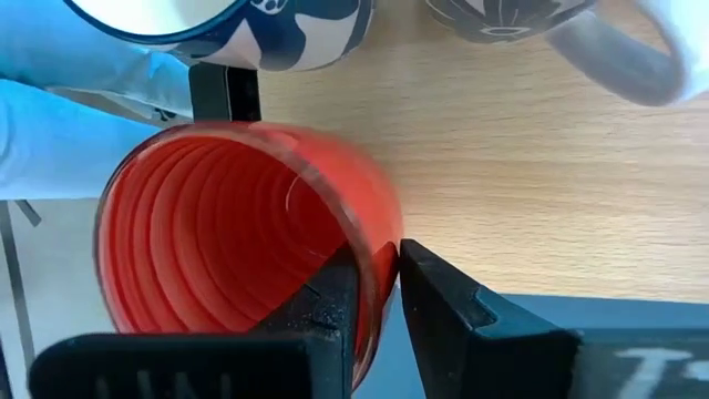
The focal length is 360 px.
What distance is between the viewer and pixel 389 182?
7.31 inches

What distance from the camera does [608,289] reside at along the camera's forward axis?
171 mm

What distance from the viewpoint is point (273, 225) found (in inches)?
6.38

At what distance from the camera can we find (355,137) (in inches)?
7.48

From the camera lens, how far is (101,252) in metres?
0.114

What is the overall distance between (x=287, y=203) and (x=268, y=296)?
0.043m

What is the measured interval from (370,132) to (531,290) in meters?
0.115

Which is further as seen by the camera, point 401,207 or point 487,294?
point 401,207

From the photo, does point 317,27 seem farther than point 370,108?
No

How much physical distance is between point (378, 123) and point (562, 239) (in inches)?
4.21

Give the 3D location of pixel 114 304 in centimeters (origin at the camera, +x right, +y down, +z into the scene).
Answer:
(-7.7, 3.4, 11.5)

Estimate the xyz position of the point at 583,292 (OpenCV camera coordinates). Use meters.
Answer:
(0.112, 0.045, 0.174)

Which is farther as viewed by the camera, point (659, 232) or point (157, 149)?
point (659, 232)

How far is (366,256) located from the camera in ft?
0.288

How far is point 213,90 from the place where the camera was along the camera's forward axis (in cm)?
18.9

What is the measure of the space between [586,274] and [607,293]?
1.3cm

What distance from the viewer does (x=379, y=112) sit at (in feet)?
0.600

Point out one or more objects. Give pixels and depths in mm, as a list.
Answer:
- red mug [245, 244]: 150 mm
